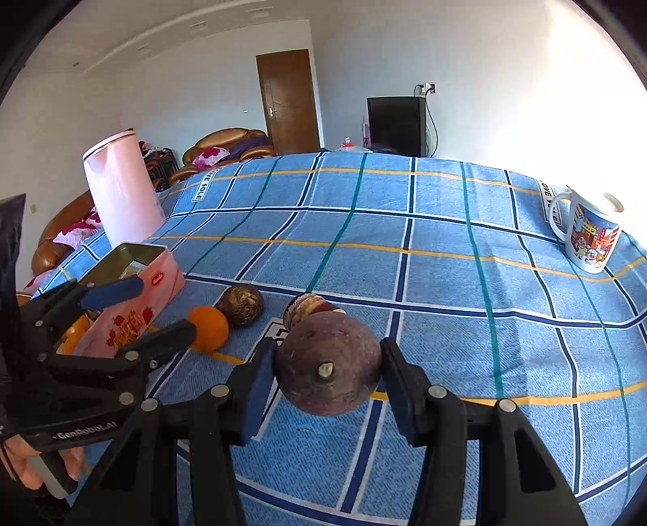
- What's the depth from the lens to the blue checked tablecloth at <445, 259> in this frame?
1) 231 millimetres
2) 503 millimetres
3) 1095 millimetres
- 1) 231 millimetres
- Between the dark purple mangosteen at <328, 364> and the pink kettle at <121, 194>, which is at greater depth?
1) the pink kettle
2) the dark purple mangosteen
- 1) the pink kettle
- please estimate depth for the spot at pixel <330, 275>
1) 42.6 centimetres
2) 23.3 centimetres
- 2) 23.3 centimetres
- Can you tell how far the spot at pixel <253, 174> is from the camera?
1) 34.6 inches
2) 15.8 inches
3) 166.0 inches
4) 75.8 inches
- 2) 15.8 inches
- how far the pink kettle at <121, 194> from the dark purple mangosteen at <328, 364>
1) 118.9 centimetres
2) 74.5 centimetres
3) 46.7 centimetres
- 3) 46.7 centimetres
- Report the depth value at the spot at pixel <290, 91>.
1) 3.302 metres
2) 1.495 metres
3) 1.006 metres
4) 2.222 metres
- 1) 3.302 metres
